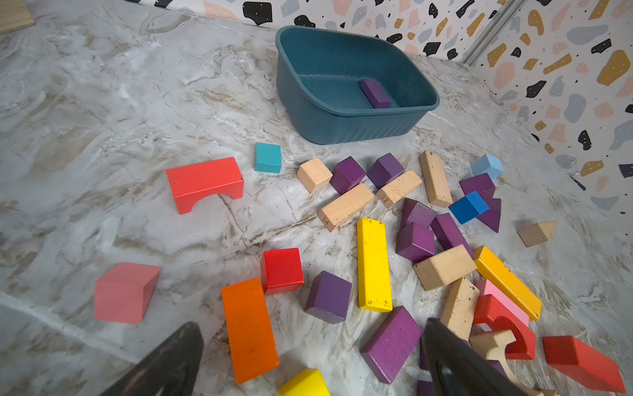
[request] As the wrist camera sees it, which direction, right or left, brings the gripper toward contact with the purple cube at pixel (385, 352)?
[reply] right
[request] If the gripper pulled the light blue block at pixel (267, 151) sideways toward itself, which way would the light blue block at pixel (267, 151) slide, right or left, from the camera's view?
[reply] right
[request] Tap the orange block at pixel (251, 340) on its side farthest from the purple cube at pixel (385, 352). Does it scoot right or left as the camera sees it?
[reply] right
[request] Gripper yanks the orange block at pixel (251, 340) sideways, camera view: which way does it go, right or left?
[reply] right
